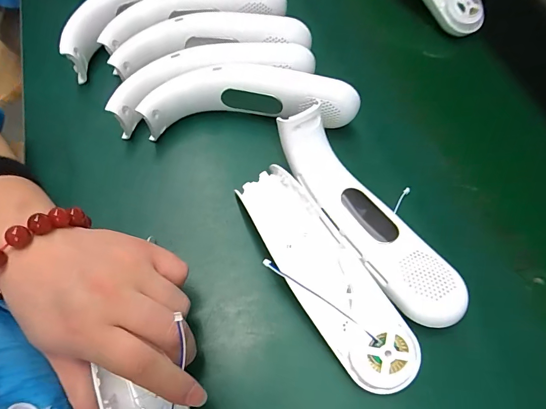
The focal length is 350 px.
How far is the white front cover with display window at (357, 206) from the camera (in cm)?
28.5
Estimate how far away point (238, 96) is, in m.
0.306
